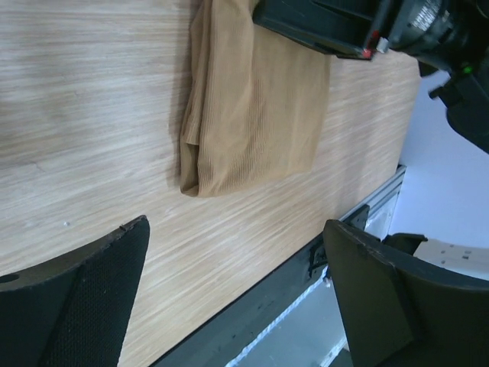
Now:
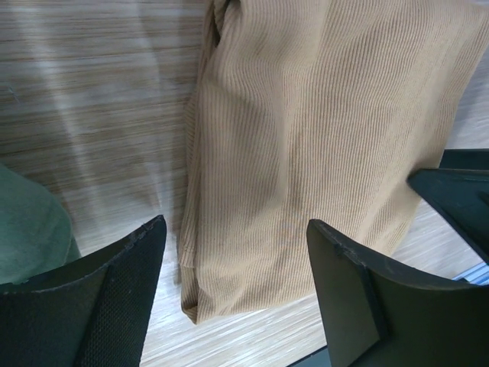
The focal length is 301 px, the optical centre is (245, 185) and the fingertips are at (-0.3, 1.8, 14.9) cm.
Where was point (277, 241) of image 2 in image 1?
[247, 125]
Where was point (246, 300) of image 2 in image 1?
[229, 181]
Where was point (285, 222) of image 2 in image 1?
[251, 112]
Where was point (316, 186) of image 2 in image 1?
[267, 85]
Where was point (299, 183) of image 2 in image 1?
[258, 83]
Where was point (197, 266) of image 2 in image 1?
[199, 138]
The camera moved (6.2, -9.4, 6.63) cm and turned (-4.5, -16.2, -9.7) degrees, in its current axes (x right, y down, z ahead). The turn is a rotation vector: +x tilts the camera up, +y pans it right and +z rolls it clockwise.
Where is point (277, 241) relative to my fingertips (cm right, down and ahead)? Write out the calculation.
Match in image 1: (247, 125)
Lens distortion: small
With the camera's turn undone = (247, 125) rotated by (4.5, 16.2, 9.7) degrees = (348, 105)
Shift in y = 105 - 241 = -136 px
Pixels from centre = 105 - 185 = -80 px
Depth = (focal length × move down - pixels from centre × move ahead) / shift = (301 × (-9.4) - (-80) × 6.63) / (-136) = (-2829.4 - (-530.4)) / (-136) = -2299 / (-136) = 16.9 cm
Right of the camera = (x - centre x) × depth / focal length = (277 - 245) × 16.9 / 301 = 1.8 cm
Down from the camera = (y - centre y) × depth / focal length = (241 - 185) × 16.9 / 301 = 3.1 cm
From the fingertips = (right, down, depth) - fingertips = (1.8, 3.1, 16.9) - (-0.3, 1.8, 14.9) = (2.1, 1.3, 2.0) cm
Between the fingers? no
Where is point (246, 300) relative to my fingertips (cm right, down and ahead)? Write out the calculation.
Match in image 1: (229, 181)
Lens distortion: small
With the camera's turn undone = (229, 181) rotated by (4.5, 16.2, 9.7) degrees = (318, 161)
Shift in y = 161 - 300 = -139 px
Pixels from centre = 161 - 185 = -24 px
Depth = (focal length × move down - pixels from centre × move ahead) / shift = (301 × (-9.4) - (-24) × 6.63) / (-139) = (-2829.4 - (-159.12)) / (-139) = -2670.28 / (-139) = 19.2 cm
Right of the camera = (x - centre x) × depth / focal length = (246 - 245) × 19.2 / 301 = 0.1 cm
Down from the camera = (y - centre y) × depth / focal length = (300 - 185) × 19.2 / 301 = 7.3 cm
From the fingertips = (right, down, depth) - fingertips = (0.1, 7.3, 19.2) - (-0.3, 1.8, 14.9) = (0.4, 5.5, 4.3) cm
Between the fingers? no
